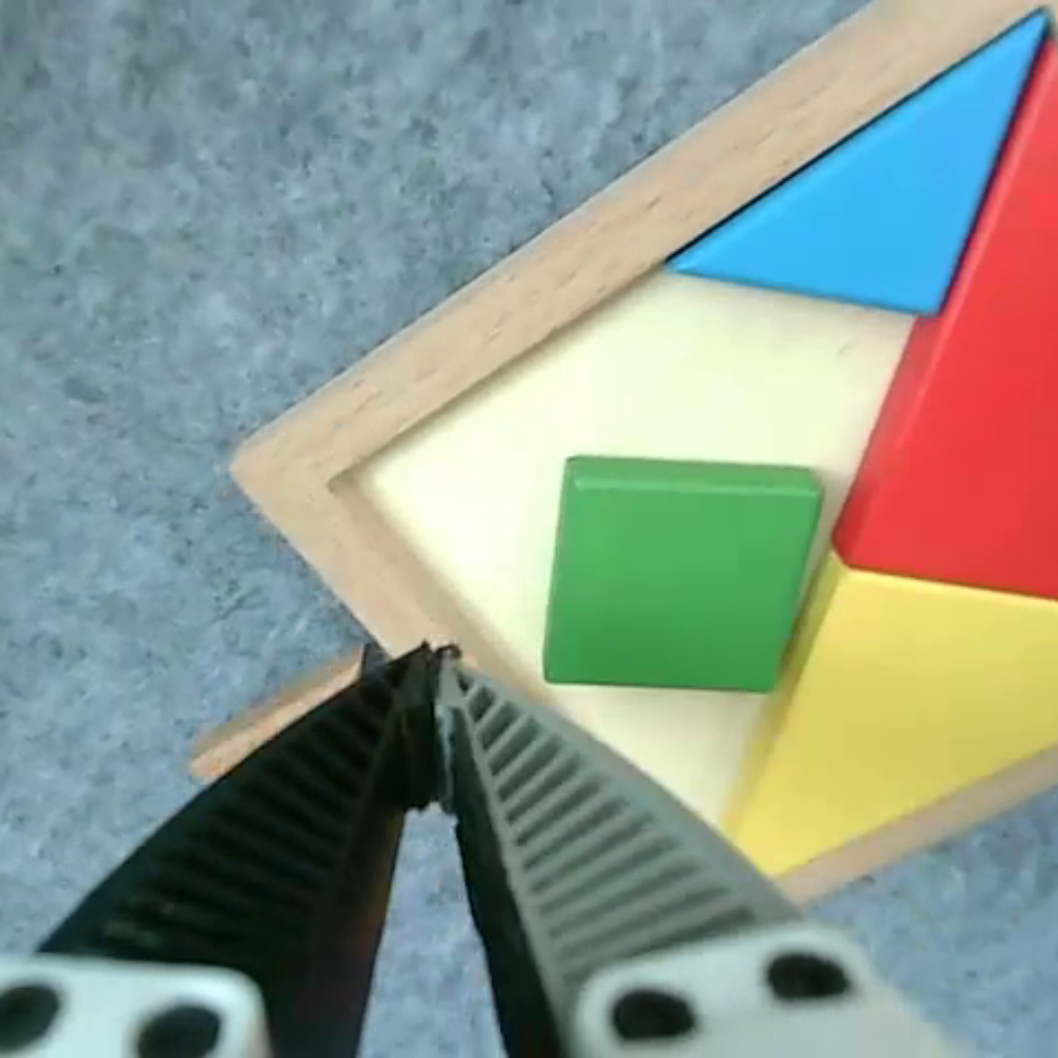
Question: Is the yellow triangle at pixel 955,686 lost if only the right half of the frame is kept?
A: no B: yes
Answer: A

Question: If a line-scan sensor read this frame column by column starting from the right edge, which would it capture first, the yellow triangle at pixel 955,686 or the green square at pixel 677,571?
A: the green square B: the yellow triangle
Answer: B

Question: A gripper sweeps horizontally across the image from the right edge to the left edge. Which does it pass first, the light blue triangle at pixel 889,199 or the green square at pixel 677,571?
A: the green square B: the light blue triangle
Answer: B

